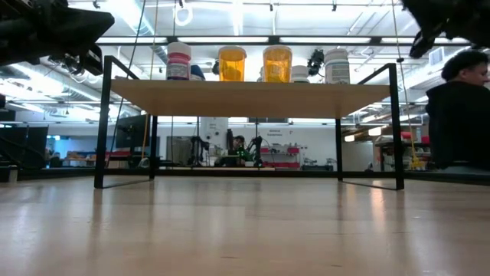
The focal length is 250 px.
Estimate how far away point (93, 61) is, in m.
0.447
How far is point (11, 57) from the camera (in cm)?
36.7
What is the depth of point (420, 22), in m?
0.400
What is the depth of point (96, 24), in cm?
36.0
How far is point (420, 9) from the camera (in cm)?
39.3
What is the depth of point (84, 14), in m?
0.356
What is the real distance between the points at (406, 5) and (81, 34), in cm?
50.7
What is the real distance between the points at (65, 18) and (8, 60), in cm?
11.1
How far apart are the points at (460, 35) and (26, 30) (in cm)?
63.8
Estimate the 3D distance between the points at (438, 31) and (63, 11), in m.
0.578
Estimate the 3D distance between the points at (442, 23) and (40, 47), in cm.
61.3
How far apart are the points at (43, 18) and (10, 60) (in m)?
0.101
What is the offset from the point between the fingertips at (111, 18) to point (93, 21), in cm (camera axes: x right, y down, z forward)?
-1.9, 1.2, -1.4
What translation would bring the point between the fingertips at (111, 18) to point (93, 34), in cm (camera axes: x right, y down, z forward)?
-2.9, 2.3, 0.2
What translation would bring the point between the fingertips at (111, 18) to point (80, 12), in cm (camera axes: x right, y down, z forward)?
-3.6, -0.1, -1.4
